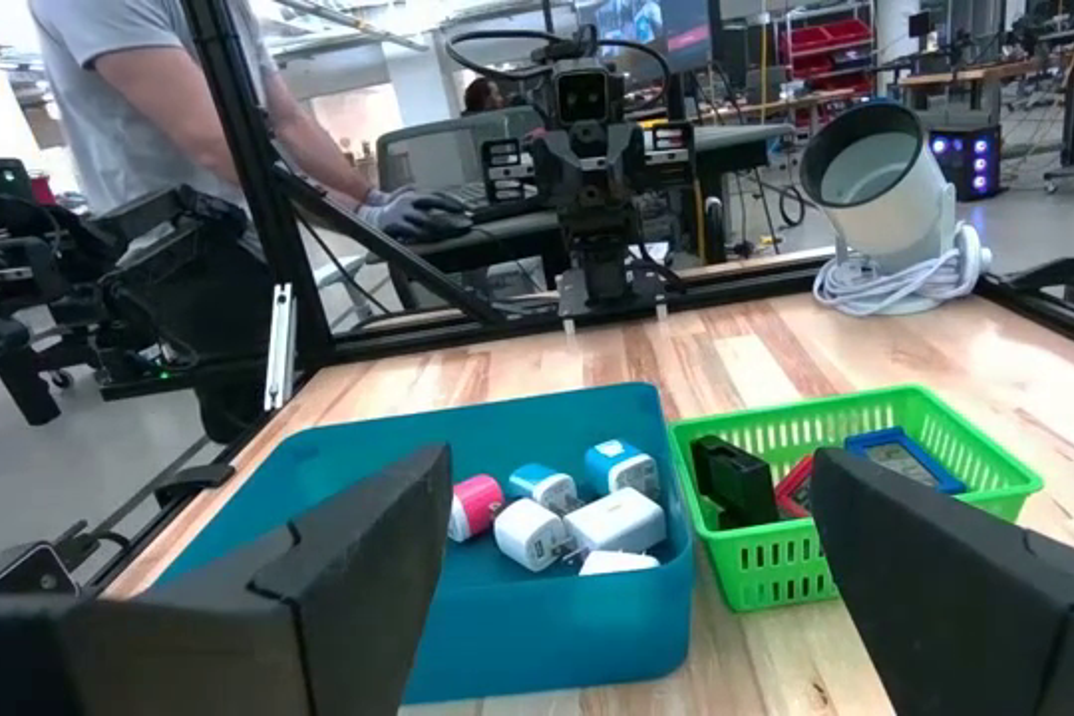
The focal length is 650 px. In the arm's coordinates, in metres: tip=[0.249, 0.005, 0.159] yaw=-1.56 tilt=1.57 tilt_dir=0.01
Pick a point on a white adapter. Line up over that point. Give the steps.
White adapter: at (619, 524)
Going straight down, the gripper lands: below the image
Offset right in the image ≈ -0.013 m
Offset up in the image ≈ 0.207 m
Image right, in the arm's axes = (cos(yaw), sin(yaw)) = (cos(-1.56), sin(-1.56)) = (0.011, -1.000)
Image up, in the arm's axes = (-sin(yaw), cos(yaw)) = (1.000, 0.011)
Move = offset right × image right + offset up × image up = -0.013 × (0.011, -1.000) + 0.207 × (1.000, 0.011) = (0.207, 0.015) m
New position = tip + move = (0.249, 0.005) + (0.207, 0.015) = (0.456, 0.020) m
Distance to move = √(0.207² + 0.015²) = 0.208 m
Already lined up (within 0.02 m)? 0.208 ≥ 0.02, so no
